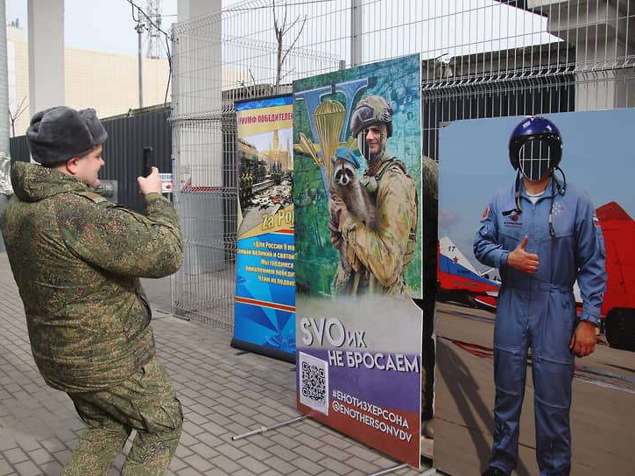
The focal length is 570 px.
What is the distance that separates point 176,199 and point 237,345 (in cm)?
238

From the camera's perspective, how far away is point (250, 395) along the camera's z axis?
493 centimetres

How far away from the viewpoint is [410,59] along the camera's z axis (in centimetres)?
330

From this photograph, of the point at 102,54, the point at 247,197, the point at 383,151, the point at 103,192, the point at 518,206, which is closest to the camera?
the point at 518,206

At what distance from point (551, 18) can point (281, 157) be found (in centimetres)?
264

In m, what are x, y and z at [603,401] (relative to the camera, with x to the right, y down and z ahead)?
(1.36, 0.78, 2.68)

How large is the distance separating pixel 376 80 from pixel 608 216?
62.7 inches

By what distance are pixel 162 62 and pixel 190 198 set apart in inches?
2042

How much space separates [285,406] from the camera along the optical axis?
467 centimetres

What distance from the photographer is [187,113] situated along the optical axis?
726 centimetres

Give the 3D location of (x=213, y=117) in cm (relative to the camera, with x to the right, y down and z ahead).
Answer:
(-125, -145, 684)

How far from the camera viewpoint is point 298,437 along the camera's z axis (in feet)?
13.5

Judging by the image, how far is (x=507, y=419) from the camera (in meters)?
3.05

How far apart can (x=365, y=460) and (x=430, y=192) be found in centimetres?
181

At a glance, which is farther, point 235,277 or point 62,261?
point 235,277

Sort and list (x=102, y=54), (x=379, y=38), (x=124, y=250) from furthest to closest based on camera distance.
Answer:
1. (x=102, y=54)
2. (x=379, y=38)
3. (x=124, y=250)

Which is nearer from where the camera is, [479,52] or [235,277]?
[479,52]

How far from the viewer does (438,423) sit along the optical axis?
3437 mm

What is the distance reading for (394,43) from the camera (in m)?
4.24

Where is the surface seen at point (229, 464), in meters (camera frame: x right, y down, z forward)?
(-0.58, 1.49, 3.73)

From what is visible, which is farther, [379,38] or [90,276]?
[379,38]

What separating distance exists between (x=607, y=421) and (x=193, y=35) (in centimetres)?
636

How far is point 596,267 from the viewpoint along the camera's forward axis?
2.63m
